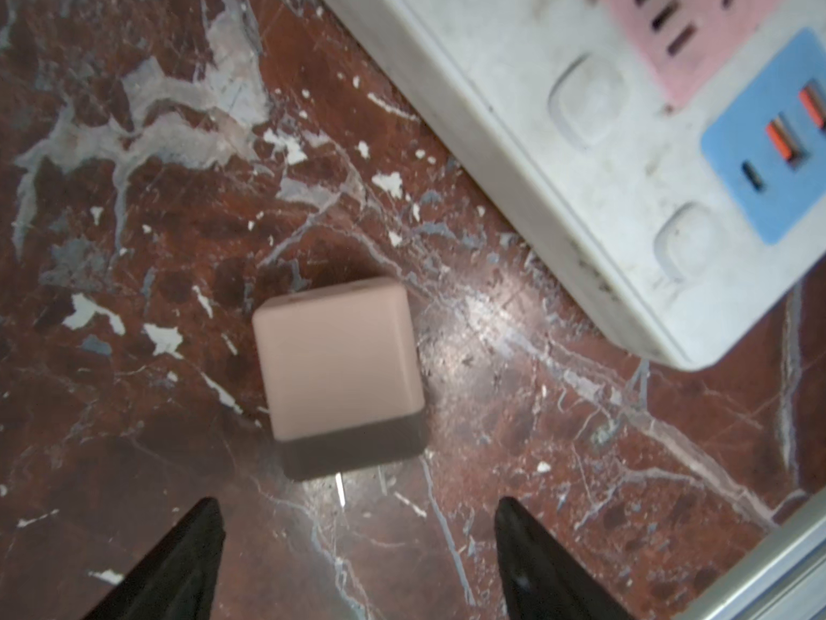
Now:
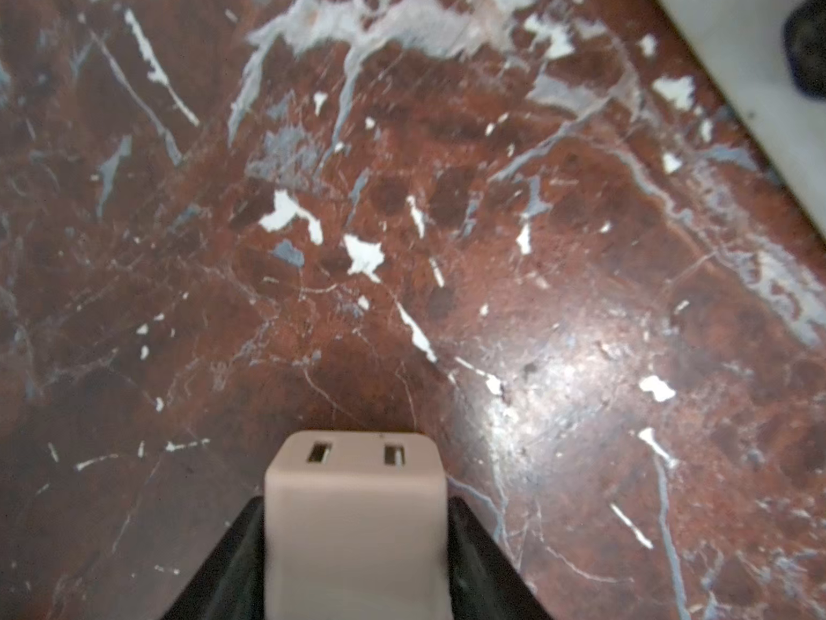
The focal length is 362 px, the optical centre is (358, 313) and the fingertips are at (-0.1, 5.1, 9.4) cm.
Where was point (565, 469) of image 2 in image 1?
[356, 473]
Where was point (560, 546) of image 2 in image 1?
[362, 529]
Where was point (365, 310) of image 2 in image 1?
[175, 382]
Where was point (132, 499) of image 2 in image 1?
out of view
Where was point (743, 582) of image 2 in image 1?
[489, 524]
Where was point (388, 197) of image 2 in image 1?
[175, 289]
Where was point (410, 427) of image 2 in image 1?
[231, 467]
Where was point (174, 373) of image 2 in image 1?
[11, 462]
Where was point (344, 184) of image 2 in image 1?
[134, 282]
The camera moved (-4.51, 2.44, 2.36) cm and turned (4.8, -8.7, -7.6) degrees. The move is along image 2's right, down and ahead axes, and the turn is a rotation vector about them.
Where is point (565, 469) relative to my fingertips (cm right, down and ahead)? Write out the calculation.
In image 1: (356, 473)
Lens distortion: small
Corrected for the turn = (356, 473) rotated by (-4.8, 8.7, 7.6) degrees = (388, 514)
Disparity in x = 388 - 565 = -177 px
Pixels from centre = 388 - 358 = 30 px
Depth = (focal length * move right - pixels from centre * move ahead) / disparity = (362 * (-4.51) - 30 * 2.36) / (-177) = (-1632.62 - 70.8) / (-177) = -1703.42 / (-177) = 9.6 cm
Right of the camera ~ 5.5 cm
Down from the camera ~ 3.9 cm
Offset = (right, down, depth) - fingertips = (5.5, 3.9, 9.6) - (-0.1, 5.1, 9.4) = (5.6, -1.2, 0.2) cm
If I closed now, would that point be between the fingertips? no
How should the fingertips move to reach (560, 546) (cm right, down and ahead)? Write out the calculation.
In image 1: (362, 529)
Lens distortion: small
Corrected for the turn = (362, 529) rotated by (-4.8, 8.7, 7.6) degrees = (386, 576)
Disparity in x = 386 - 560 = -174 px
Pixels from centre = 386 - 358 = 28 px
Depth = (focal length * move right - pixels from centre * move ahead) / disparity = (362 * (-4.51) - 28 * 2.36) / (-174) = (-1632.62 - 66.08) / (-174) = -1698.7 / (-174) = 9.8 cm
Right of the camera ~ 5.5 cm
Down from the camera ~ 5.9 cm
Offset = (right, down, depth) - fingertips = (5.5, 5.9, 9.8) - (-0.1, 5.1, 9.4) = (5.6, 0.8, 0.4) cm
If I closed now, would that point be between the fingertips? no
